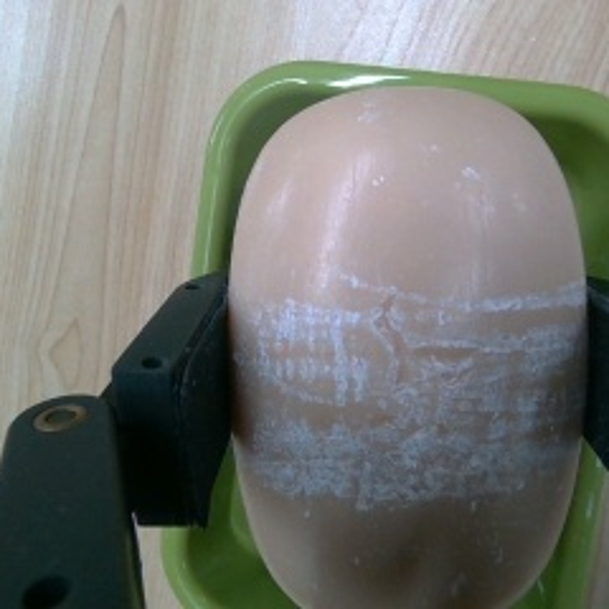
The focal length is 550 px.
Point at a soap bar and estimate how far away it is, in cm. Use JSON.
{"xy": [407, 267], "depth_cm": 6.4}
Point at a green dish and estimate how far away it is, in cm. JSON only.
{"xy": [592, 133], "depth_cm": 10.4}
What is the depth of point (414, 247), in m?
0.064
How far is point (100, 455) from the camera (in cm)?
6.1
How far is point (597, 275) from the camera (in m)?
0.111
